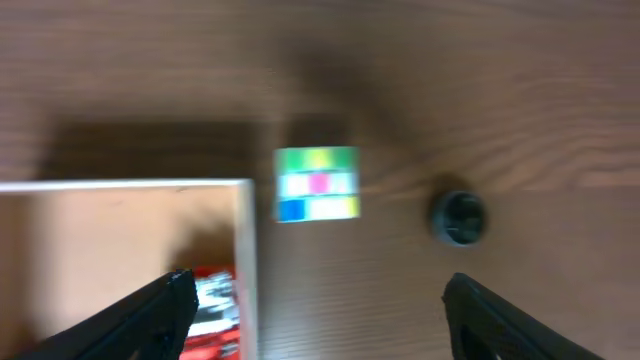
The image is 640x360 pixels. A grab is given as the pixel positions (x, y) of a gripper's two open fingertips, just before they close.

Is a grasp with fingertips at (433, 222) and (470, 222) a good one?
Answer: No

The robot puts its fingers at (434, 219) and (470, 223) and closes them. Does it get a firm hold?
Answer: No

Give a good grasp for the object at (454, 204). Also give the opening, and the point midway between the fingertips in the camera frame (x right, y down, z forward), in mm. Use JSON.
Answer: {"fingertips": [[449, 254], [455, 181]], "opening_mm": 72, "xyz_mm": [132, 38, 316]}

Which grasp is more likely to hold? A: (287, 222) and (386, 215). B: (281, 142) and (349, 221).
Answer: B

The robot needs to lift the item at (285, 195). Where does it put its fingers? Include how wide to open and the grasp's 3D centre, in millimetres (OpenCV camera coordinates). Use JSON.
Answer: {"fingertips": [[264, 186], [357, 184]], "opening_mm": 79, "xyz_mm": [-4, 5, 275]}

